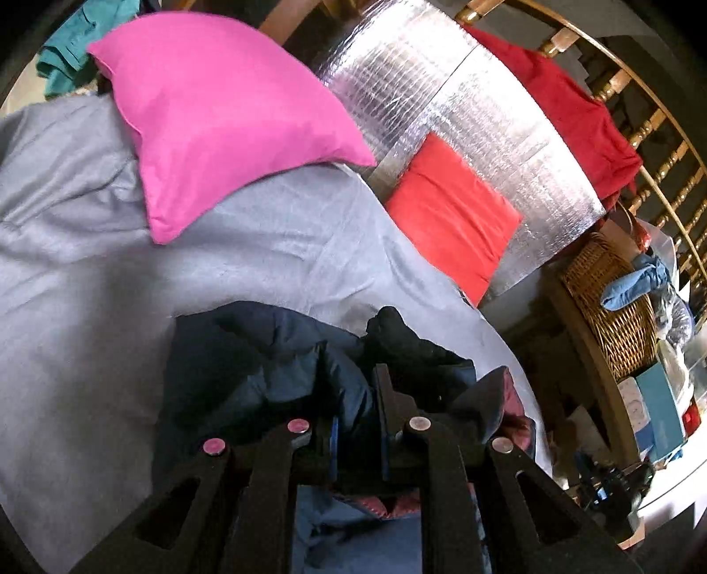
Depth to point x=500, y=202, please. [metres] 0.697
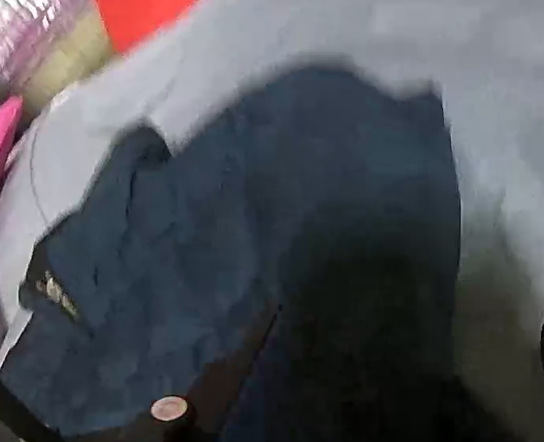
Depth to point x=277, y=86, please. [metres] 0.232
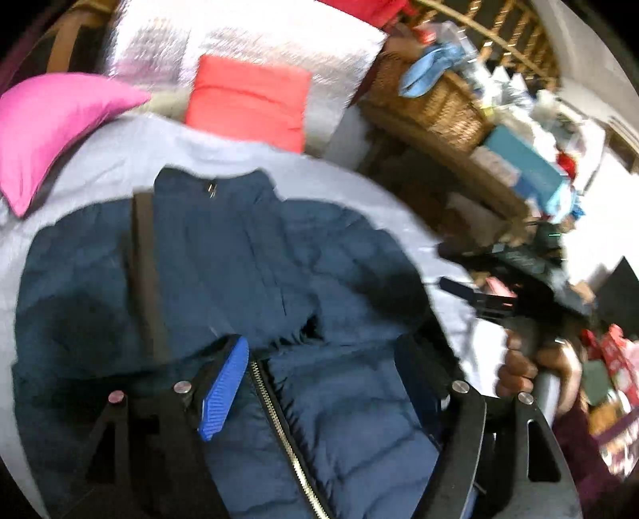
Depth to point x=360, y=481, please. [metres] 0.147
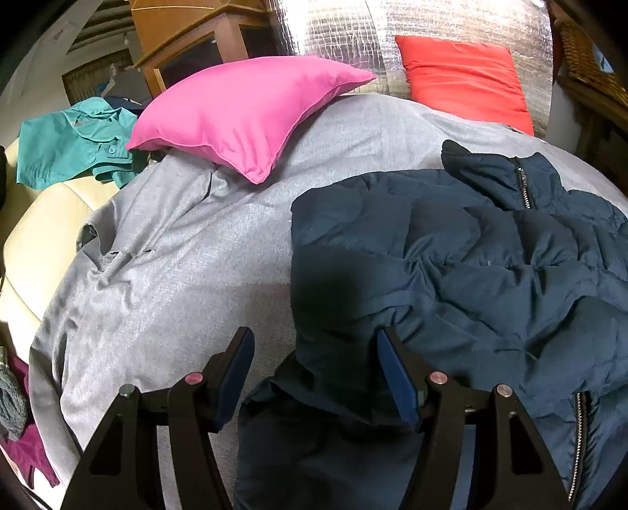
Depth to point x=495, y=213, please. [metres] 0.149
